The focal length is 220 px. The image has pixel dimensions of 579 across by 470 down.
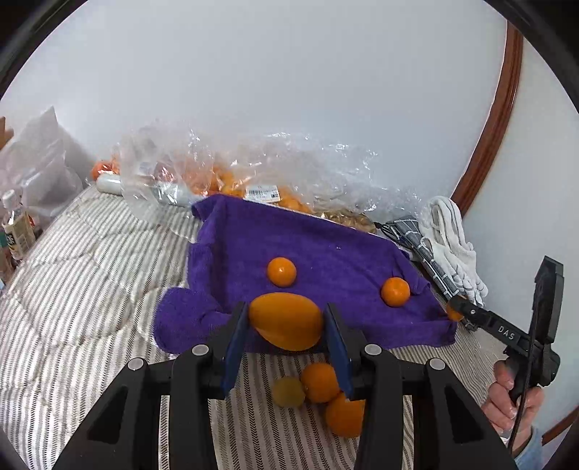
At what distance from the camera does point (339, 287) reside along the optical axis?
27.8cm

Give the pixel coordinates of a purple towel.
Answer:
[326,249]

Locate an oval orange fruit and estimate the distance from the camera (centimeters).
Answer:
(285, 325), 10.5 centimeters

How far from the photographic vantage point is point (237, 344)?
87mm

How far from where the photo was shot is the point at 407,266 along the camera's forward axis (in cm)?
34.9

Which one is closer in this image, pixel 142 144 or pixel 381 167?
pixel 142 144

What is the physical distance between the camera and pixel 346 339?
8.4cm

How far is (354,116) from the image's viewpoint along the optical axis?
39.6 centimetres

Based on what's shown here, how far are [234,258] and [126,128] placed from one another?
0.371 metres

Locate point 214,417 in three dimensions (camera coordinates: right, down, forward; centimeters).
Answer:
(-5.0, 11.5, 11.6)

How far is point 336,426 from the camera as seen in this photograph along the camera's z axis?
0.120 metres

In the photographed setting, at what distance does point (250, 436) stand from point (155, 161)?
0.360 meters

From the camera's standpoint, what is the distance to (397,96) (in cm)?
37.0

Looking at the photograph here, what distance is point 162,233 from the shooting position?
0.246m

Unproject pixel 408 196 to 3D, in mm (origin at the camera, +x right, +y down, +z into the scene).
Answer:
(261, -116, 418)

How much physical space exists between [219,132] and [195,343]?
0.377 m

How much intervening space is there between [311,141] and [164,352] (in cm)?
40.8

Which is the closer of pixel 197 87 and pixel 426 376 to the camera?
pixel 426 376

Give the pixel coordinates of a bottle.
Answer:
(16, 227)

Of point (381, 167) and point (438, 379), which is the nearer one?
point (438, 379)
